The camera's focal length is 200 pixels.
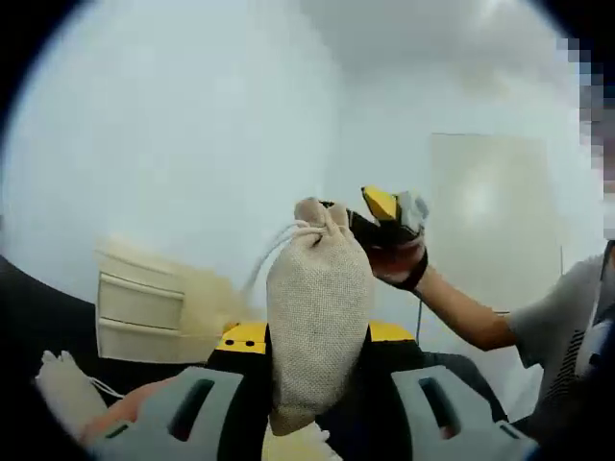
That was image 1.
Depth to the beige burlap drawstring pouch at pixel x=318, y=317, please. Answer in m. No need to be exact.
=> 0.09
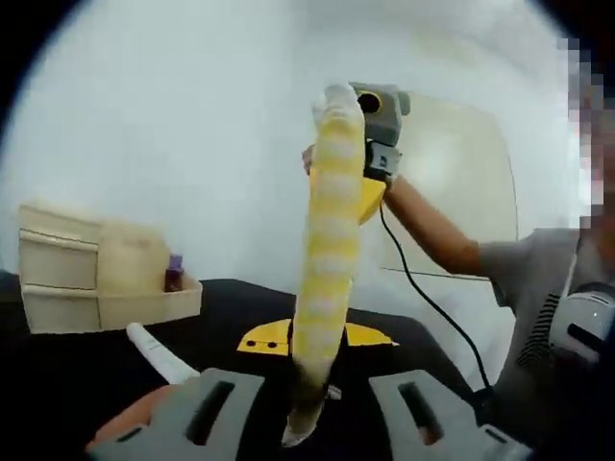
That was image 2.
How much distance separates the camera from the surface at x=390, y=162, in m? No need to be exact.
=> 0.19
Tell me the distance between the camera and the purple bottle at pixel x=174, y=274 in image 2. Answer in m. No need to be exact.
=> 0.30
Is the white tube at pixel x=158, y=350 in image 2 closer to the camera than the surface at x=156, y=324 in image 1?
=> Yes
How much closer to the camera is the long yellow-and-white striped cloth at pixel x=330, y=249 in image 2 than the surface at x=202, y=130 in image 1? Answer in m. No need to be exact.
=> 0.37
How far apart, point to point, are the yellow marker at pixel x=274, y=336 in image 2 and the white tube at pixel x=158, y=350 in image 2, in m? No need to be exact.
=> 0.19
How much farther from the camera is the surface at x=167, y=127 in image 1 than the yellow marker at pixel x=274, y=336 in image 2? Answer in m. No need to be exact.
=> 0.27
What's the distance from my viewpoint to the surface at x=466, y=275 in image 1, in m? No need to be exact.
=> 0.52
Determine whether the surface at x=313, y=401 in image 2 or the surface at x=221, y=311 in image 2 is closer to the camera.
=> surface at x=313, y=401 in image 2
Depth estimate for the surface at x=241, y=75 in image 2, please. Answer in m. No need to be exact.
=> 0.58
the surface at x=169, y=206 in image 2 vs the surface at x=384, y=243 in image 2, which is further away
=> surface at x=384, y=243 in image 2
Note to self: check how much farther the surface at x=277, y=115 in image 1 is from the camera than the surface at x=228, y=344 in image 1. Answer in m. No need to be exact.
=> 0.59
